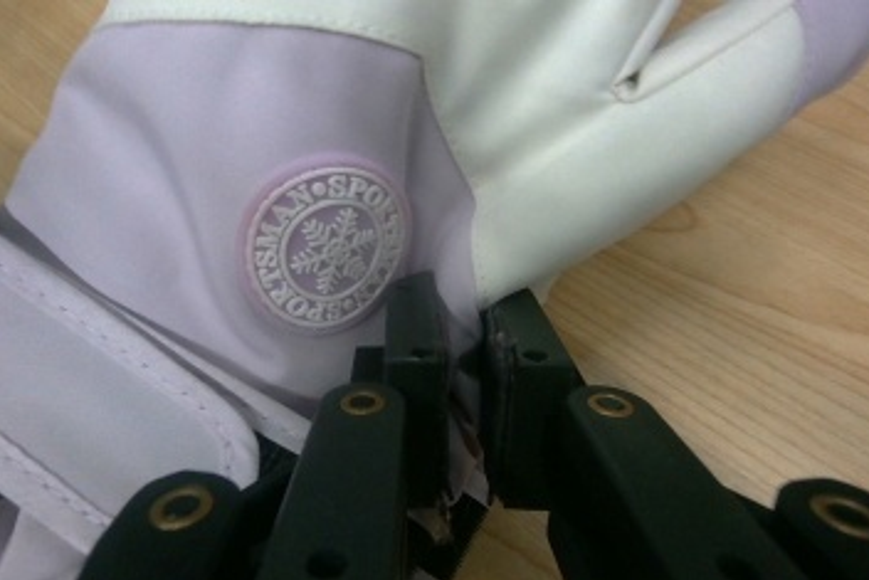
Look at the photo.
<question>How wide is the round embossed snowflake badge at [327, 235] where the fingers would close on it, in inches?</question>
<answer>1.0 in</answer>
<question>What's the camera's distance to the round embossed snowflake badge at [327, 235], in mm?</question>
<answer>86 mm</answer>
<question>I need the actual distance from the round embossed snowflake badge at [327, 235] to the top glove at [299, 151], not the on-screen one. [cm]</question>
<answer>1.4 cm</answer>
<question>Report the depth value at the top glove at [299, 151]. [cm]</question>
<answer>8.1 cm</answer>
